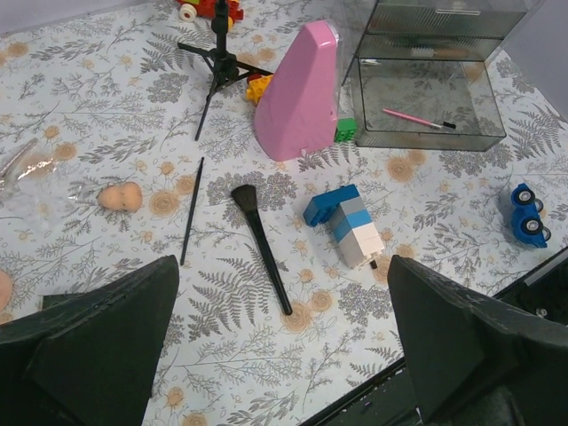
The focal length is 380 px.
**Question:** How far is the thin black pencil at (197, 185) from where the fingertips are, in meters?
**Answer:** 0.421 m.

**Question:** Which way must you shift to be aligned with the black brush at (244, 193): left or right?
**Answer:** Left.

**Question:** From the camera, how far is the black brush at (244, 193), in meters?
**Answer:** 0.539 m.

